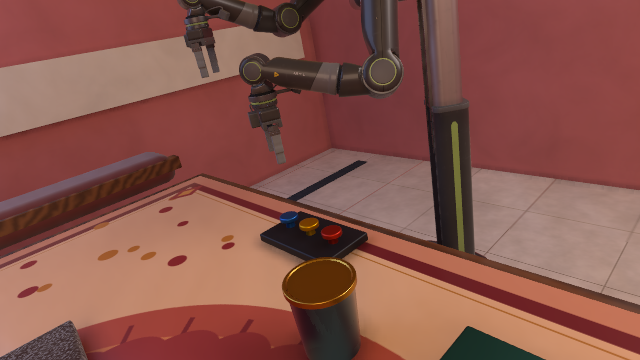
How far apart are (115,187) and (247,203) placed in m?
0.620

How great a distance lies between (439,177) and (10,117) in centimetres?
234.9

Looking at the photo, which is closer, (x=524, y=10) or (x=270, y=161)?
(x=524, y=10)

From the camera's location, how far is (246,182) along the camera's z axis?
11.327ft

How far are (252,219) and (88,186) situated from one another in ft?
2.434

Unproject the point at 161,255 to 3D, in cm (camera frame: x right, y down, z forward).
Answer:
(-37.9, 18.0, 94.4)

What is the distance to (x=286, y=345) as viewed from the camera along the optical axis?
60.5cm

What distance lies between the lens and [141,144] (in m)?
2.798

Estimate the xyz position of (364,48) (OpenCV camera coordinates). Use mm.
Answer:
(374, -1105, 3322)

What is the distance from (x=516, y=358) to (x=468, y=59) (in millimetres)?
2634

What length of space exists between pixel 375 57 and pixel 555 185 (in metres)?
2.187

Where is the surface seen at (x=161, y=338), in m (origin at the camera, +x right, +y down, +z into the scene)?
(-0.269, 0.269, 0.670)

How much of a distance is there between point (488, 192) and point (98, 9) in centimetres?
276.2

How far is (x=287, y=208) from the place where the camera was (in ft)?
3.485

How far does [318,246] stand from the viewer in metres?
0.816

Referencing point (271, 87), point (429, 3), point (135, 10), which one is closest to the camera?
point (271, 87)

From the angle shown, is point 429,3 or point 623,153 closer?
point 429,3

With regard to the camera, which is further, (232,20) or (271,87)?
(232,20)

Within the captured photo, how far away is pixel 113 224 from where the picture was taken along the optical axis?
3.861 feet

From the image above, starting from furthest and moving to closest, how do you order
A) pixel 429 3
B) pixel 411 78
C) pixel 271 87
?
1. pixel 411 78
2. pixel 429 3
3. pixel 271 87

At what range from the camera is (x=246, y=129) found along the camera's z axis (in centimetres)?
336.9

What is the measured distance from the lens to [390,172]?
10.549 feet

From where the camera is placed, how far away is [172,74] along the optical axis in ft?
9.192
